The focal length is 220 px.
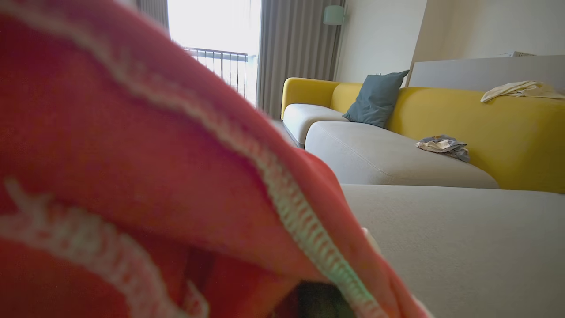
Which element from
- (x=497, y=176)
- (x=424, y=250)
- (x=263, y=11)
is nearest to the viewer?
(x=424, y=250)

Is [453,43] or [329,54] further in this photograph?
[329,54]

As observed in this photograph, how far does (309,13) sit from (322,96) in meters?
1.472

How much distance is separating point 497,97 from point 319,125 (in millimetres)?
923

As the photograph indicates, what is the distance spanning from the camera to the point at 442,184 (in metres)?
0.755

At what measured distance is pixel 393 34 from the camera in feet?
7.145

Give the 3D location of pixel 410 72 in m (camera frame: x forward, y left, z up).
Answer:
(1.934, -1.156, 0.777)

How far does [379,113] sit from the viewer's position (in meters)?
1.542

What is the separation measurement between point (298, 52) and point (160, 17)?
201.1 cm

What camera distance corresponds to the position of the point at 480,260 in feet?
1.115

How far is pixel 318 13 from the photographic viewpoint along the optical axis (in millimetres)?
3285

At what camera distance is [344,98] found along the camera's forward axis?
240.8cm

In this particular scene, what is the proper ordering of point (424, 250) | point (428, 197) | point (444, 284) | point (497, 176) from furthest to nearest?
point (497, 176) → point (428, 197) → point (424, 250) → point (444, 284)

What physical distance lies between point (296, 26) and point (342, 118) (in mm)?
2267

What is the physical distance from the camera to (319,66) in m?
3.609

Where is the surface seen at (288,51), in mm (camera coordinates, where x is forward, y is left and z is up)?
(3441, -118, 1711)

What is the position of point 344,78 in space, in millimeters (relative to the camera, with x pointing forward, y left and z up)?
(3286, -949, 1220)

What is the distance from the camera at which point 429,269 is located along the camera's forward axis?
1.045ft

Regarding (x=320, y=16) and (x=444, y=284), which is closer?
(x=444, y=284)

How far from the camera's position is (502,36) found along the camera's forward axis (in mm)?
1395

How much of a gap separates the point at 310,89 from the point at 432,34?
1352 mm

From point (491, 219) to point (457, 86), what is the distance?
1302mm

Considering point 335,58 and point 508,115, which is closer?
point 508,115
